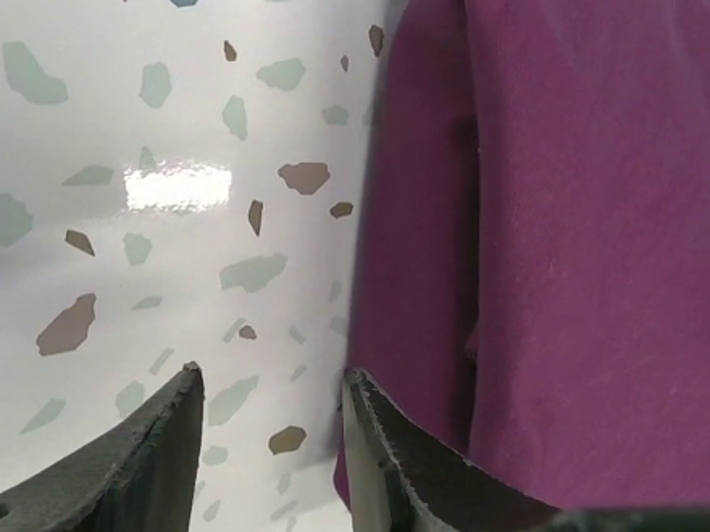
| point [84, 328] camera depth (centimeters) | 18.3 |
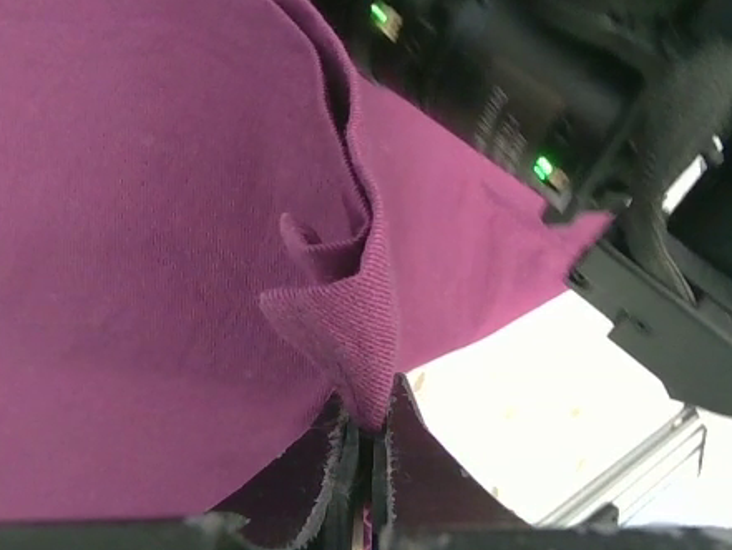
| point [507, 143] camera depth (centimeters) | 16.4 |
